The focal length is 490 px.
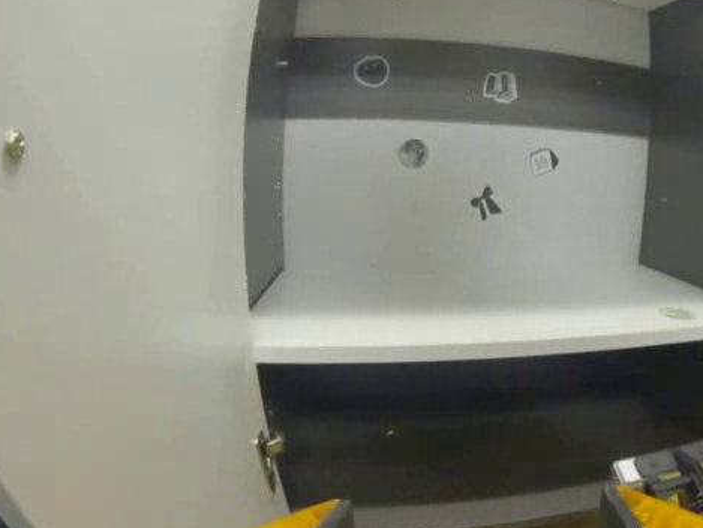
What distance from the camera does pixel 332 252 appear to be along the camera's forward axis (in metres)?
0.542

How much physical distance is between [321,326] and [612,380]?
0.427 meters

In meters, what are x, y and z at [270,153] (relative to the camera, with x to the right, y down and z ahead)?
(-0.082, -0.119, 0.451)

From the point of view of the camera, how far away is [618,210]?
1.777ft

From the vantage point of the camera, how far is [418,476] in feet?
1.343

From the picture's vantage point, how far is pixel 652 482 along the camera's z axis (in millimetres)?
254

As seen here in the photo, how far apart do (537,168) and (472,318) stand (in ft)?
0.874

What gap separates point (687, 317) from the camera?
0.331 meters

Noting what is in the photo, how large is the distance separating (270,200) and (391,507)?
0.343 metres

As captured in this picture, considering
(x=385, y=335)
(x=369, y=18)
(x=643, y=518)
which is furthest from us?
(x=369, y=18)

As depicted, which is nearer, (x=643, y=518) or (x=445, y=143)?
(x=643, y=518)

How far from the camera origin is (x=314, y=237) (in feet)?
1.766

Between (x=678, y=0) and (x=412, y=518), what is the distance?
71.9 centimetres

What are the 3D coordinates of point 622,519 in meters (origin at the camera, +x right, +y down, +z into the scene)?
(0.071, 0.083, 0.100)

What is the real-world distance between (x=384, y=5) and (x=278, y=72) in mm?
169

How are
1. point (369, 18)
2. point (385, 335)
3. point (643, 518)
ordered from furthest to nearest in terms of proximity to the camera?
point (369, 18) → point (385, 335) → point (643, 518)

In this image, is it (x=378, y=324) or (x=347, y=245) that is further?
(x=347, y=245)

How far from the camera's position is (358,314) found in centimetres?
39.4

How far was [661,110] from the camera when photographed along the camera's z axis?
0.476 meters

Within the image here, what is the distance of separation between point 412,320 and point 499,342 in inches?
3.09

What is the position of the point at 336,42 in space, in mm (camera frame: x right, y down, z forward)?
(-29, -281, 490)

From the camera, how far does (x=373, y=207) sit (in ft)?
1.745

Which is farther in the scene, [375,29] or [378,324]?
[375,29]
